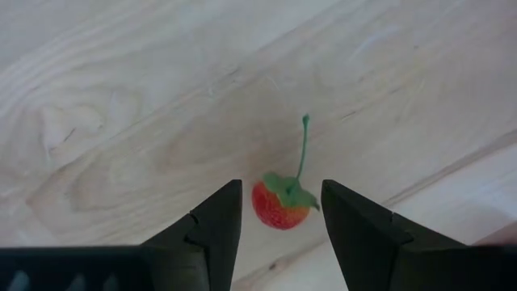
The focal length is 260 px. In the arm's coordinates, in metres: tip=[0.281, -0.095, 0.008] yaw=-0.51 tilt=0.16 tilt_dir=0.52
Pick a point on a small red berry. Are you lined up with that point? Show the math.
Small red berry: pixel (276, 205)
Going straight down, the gripper lands at: (279, 180)
Offset right in the image ≈ -0.002 m
Offset up in the image ≈ -0.011 m
Image right, in the arm's axes = (cos(yaw), sin(yaw)) = (cos(-0.51), sin(-0.51)) = (0.873, -0.488)
Image up, in the arm's axes = (-sin(yaw), cos(yaw)) = (0.488, 0.873)
Move = offset right × image right + offset up × image up = -0.002 × (0.873, -0.488) + (-0.011) × (0.488, 0.873) = (-0.007, -0.009) m
Goal = tip + move = (0.281, -0.095) + (-0.007, -0.009) = (0.274, -0.104) m
Distance to move = √((-0.007)² + (-0.009)²) = 0.011 m
Lined up (within 0.02 m)? 0.011 < 0.02, so yes
